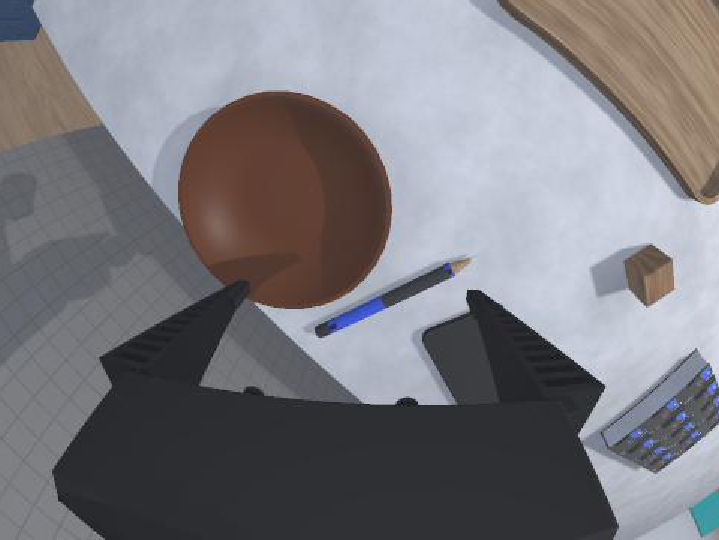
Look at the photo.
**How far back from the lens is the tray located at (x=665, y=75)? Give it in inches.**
5.5

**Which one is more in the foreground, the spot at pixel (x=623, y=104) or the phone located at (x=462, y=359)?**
spot at pixel (x=623, y=104)

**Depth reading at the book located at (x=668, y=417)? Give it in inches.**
10.2

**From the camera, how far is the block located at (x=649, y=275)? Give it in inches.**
7.1

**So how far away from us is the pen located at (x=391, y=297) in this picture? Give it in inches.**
9.3

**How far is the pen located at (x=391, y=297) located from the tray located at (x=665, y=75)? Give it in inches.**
10.5

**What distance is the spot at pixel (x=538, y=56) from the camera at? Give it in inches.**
6.2

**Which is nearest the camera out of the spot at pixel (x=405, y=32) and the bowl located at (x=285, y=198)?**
spot at pixel (x=405, y=32)

